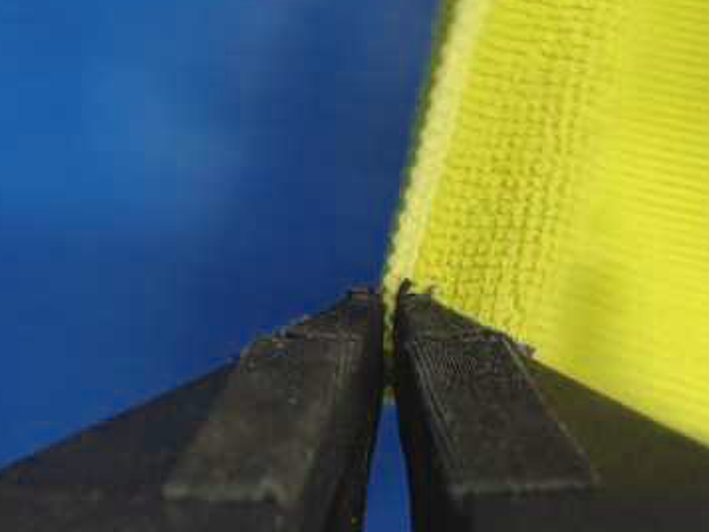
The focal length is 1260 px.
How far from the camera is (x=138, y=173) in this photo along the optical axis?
0.636ft

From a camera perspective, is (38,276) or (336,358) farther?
(38,276)

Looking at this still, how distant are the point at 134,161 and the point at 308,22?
34 millimetres

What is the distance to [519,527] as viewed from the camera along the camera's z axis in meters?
0.078

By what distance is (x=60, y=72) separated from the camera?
0.656 feet

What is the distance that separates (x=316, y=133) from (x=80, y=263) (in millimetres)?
41

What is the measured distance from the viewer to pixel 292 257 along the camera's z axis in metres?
0.188

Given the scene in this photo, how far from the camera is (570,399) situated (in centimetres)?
10.9

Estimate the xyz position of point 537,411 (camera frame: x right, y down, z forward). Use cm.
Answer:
(1.5, 1.2, 10.3)

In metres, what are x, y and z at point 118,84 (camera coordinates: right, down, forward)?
(-0.037, -0.028, 0.198)

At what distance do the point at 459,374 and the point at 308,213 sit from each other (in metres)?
0.080

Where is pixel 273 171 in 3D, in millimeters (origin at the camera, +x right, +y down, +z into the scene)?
(-12, -14, 191)

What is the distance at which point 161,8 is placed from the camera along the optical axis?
0.659 feet

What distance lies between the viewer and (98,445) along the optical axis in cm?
9.5

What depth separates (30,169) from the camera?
0.645 ft

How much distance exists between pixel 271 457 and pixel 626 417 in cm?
3.2

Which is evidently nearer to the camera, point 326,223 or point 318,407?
point 318,407

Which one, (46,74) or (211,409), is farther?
(46,74)

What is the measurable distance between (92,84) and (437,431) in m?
0.119

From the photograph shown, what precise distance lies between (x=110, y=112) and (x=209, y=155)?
0.018 meters

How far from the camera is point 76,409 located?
0.615 feet
